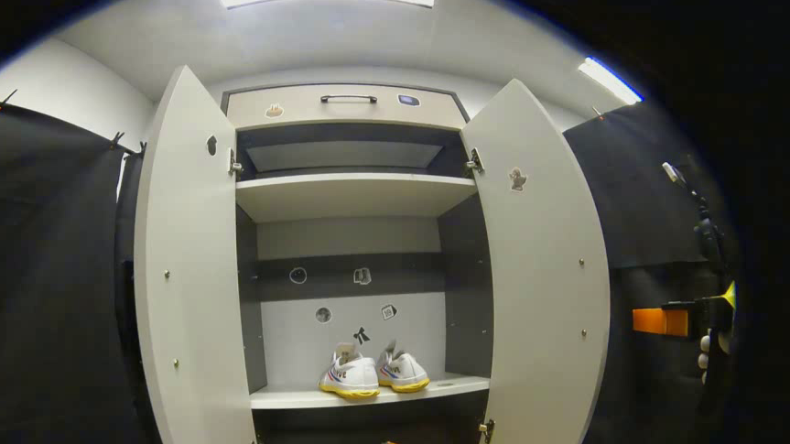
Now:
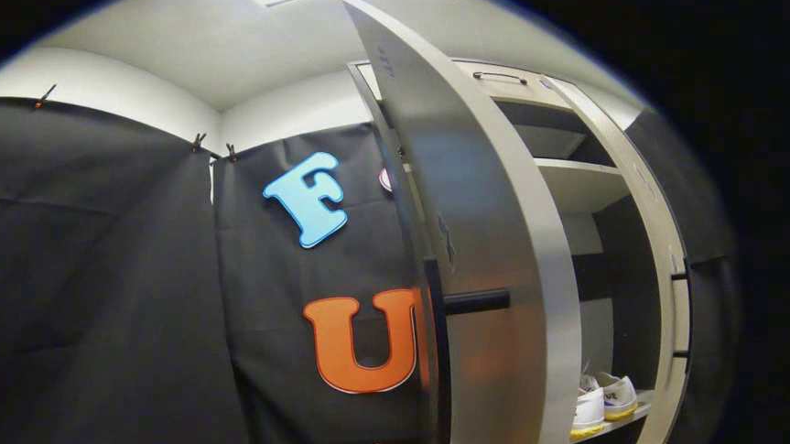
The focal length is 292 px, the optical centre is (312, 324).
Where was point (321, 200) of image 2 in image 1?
hidden
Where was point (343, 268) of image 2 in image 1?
hidden
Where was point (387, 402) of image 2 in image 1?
hidden
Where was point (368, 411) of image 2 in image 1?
hidden
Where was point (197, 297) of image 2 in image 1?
[94, 276]
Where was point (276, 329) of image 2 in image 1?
hidden
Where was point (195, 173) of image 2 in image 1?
[109, 168]
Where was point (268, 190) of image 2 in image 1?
hidden
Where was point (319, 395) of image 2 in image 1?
hidden
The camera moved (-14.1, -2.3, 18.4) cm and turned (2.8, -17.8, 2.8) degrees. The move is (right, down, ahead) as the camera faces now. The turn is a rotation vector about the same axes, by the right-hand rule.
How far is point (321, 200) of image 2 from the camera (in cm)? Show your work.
In image 1: hidden, so can't triangulate
Depth ≈ 86.2 cm
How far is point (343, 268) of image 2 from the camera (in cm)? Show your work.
In image 1: hidden, so can't triangulate
Depth ≈ 86.5 cm
